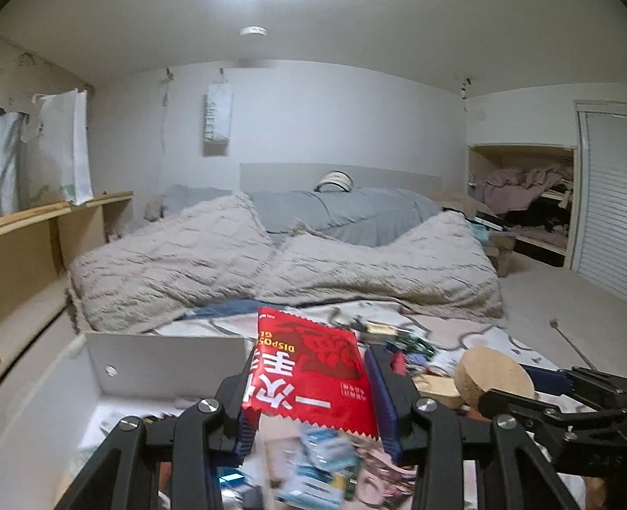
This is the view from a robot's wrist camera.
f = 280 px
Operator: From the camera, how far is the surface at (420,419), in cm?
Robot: 6.6 centimeters
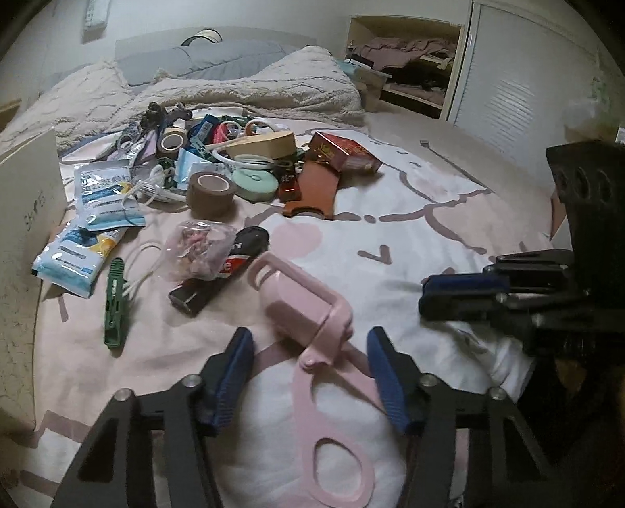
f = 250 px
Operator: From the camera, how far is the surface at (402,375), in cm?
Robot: 7.8 centimeters
